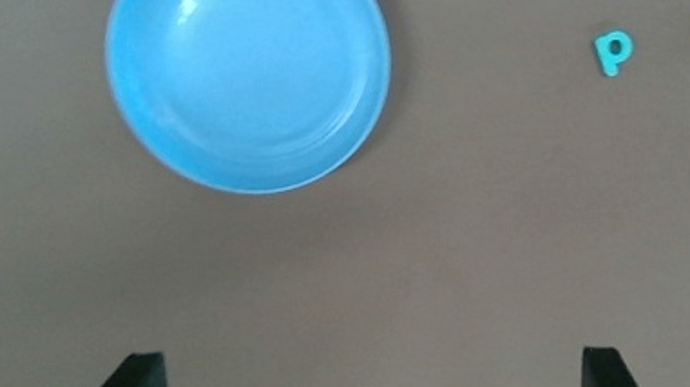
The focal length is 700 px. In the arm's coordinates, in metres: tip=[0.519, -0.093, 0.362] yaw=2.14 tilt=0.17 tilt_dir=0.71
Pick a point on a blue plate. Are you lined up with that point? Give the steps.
Blue plate: pixel (249, 62)
Where the gripper would land: (395, 54)
Gap right in the image ≈ -0.107 m
Gap up in the image ≈ -0.003 m
Image right, in the arm's axes = (cos(yaw), sin(yaw)) = (cos(2.14), sin(2.14)) = (-0.539, 0.842)
Image up, in the arm's axes = (-sin(yaw), cos(yaw)) = (-0.842, -0.539)
Move = gap right × image right + gap up × image up = -0.107 × (-0.539, 0.842) + (-0.003) × (-0.842, -0.539) = (0.060, -0.088) m
Goal = tip + move = (0.519, -0.093) + (0.060, -0.088) = (0.579, -0.181) m
Distance to move = √(0.060² + (-0.088)²) = 0.107 m
Lined up (within 0.02 m)? 0.107 ≥ 0.02, so no
